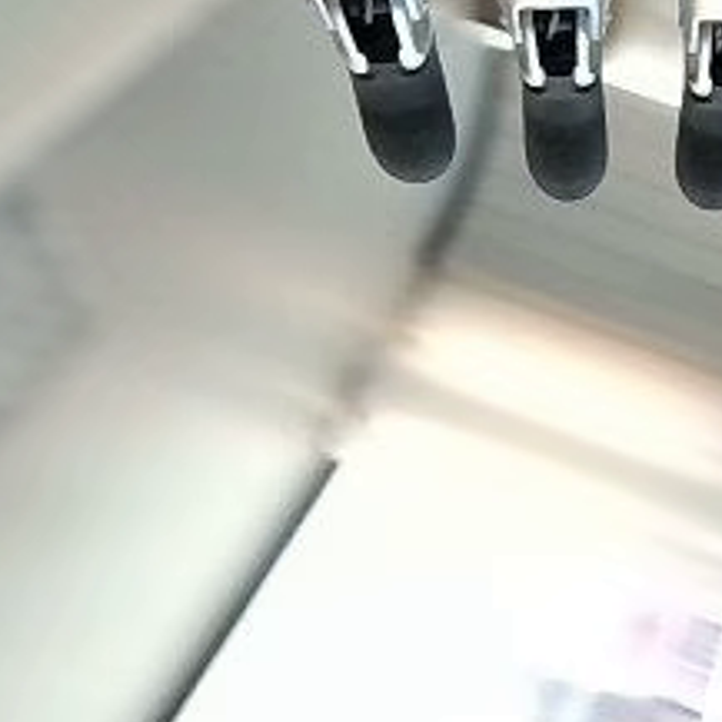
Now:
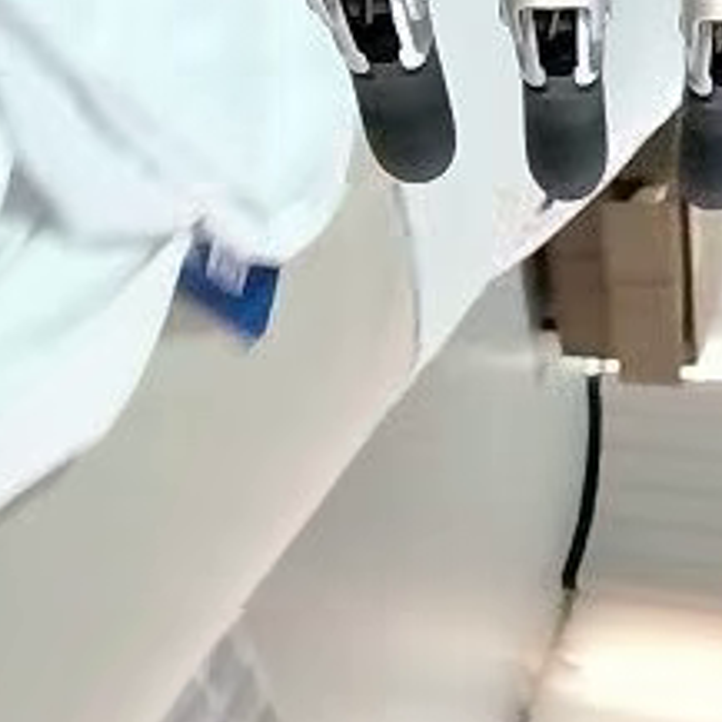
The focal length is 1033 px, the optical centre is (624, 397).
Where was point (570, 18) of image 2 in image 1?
on the gripper
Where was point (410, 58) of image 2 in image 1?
on the gripper
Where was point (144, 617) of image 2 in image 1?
out of view
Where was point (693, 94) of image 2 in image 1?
on the gripper
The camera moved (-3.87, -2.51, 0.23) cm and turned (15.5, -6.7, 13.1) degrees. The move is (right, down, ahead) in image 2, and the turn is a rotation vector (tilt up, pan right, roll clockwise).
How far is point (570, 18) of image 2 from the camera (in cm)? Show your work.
Same point in image 1: it moves with the camera, so can't triangulate
Estimated depth ≈ 14.4 cm
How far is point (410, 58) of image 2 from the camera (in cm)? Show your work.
Same point in image 1: it moves with the camera, so can't triangulate
Estimated depth ≈ 14.2 cm
